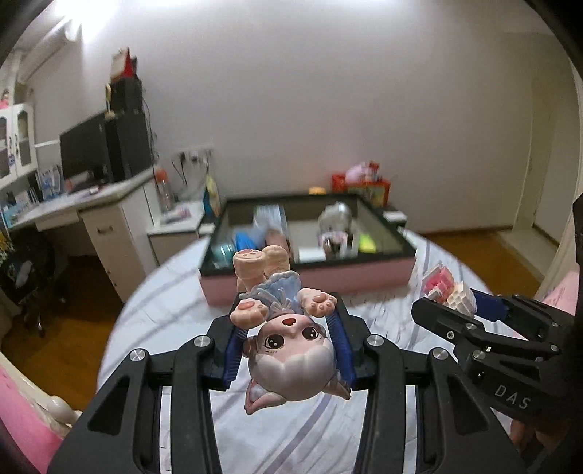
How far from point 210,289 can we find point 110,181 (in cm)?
112.0

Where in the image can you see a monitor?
[87, 153]

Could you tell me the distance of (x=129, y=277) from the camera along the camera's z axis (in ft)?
3.231

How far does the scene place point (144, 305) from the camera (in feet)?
0.835

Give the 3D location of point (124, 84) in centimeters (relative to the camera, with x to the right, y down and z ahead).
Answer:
(-83.1, -79.8, 71.2)

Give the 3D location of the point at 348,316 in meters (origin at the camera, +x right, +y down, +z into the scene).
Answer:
(0.028, 0.034, 0.093)

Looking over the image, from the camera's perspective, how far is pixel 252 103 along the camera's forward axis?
3.649ft

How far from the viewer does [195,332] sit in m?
0.225

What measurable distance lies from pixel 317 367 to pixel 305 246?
0.994 feet

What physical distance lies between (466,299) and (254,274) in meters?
0.130

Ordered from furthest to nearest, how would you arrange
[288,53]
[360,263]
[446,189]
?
[446,189] > [288,53] > [360,263]

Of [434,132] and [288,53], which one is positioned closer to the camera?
[288,53]

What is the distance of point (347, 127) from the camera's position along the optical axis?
1.235 meters

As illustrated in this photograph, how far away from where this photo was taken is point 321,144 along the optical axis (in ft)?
4.199

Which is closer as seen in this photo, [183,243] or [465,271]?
[465,271]

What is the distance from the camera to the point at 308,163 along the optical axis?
4.365 ft

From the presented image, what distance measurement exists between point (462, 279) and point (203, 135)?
136.8 cm

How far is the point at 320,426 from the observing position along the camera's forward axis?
136mm
